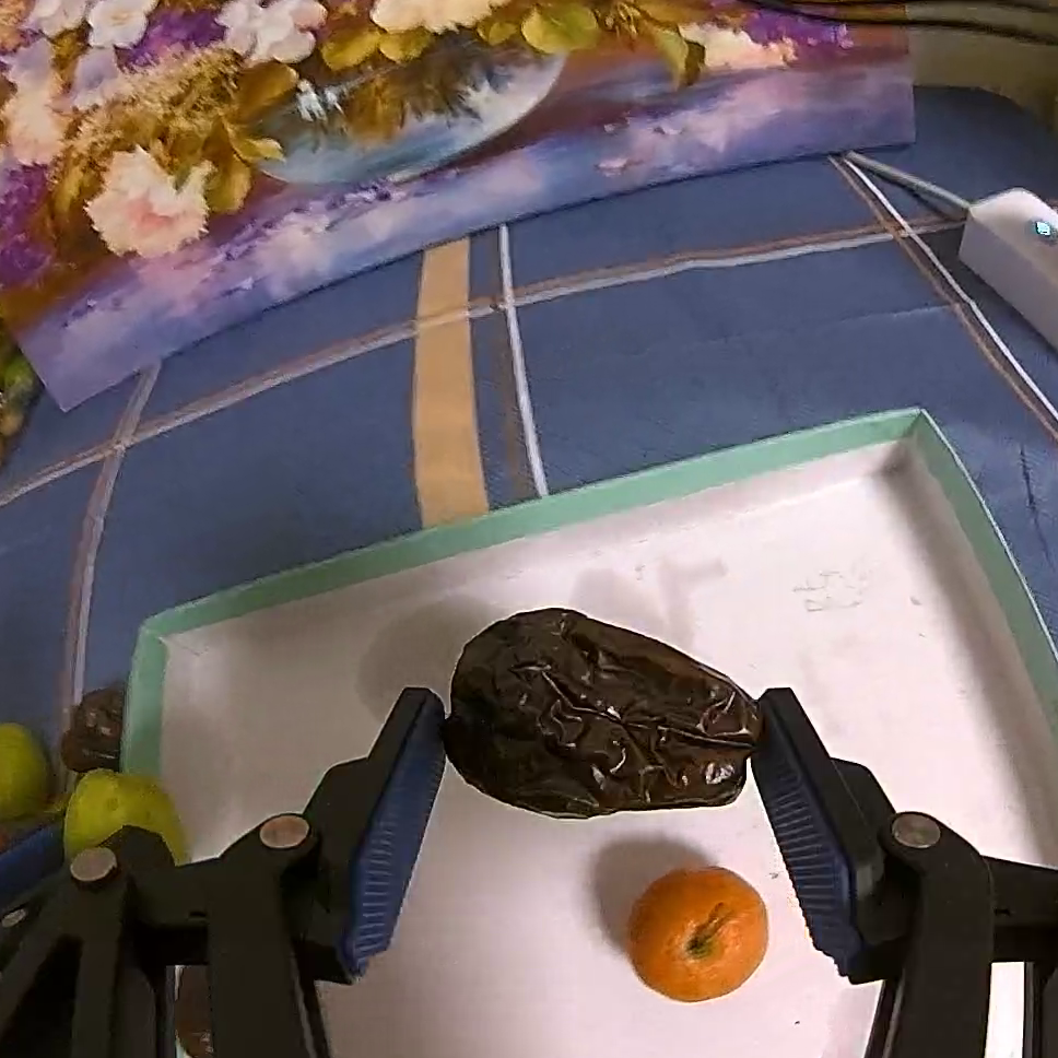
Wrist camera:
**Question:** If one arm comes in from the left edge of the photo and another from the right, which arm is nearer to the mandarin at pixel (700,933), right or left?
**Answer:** right

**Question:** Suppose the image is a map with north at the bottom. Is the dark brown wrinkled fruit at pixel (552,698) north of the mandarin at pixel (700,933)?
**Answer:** no

